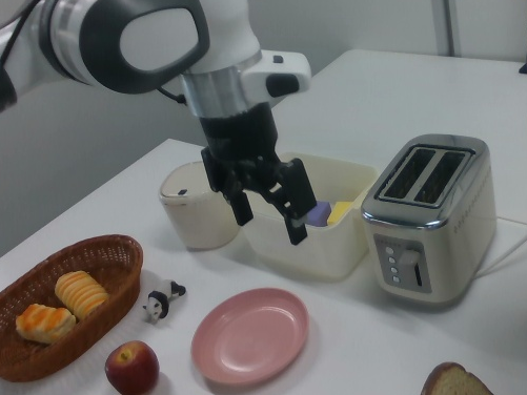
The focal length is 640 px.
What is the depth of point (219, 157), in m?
0.66
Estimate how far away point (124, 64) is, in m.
0.53
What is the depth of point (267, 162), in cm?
66.8
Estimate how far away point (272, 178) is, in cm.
67.6
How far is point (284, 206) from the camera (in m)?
0.68
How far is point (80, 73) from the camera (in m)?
0.55
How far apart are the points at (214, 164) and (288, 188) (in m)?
0.12
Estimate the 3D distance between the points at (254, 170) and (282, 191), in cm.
3.8
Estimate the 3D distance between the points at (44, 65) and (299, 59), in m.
0.24
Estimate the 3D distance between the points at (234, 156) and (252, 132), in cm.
3.2
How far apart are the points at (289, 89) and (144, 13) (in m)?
0.16
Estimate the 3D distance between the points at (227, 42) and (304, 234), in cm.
22.9
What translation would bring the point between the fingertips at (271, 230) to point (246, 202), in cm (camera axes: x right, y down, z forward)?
-3.2, -3.2, 2.1
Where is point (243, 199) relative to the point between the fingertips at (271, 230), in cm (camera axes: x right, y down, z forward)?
-3.5, -3.6, 1.6
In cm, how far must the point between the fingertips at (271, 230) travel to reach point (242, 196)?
5.5
